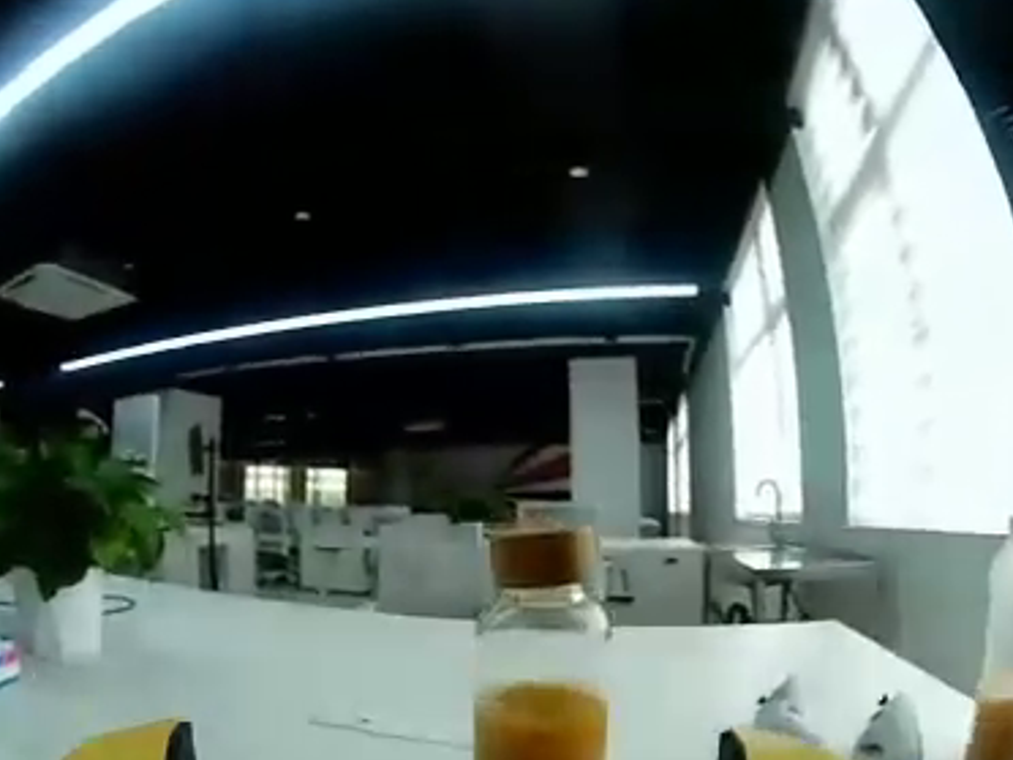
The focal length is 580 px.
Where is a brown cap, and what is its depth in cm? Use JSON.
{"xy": [535, 559], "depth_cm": 25.0}
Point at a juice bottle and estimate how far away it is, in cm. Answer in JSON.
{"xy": [545, 627], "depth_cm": 25.0}
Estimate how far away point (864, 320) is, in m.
1.65
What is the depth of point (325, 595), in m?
4.58
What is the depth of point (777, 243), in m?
2.58
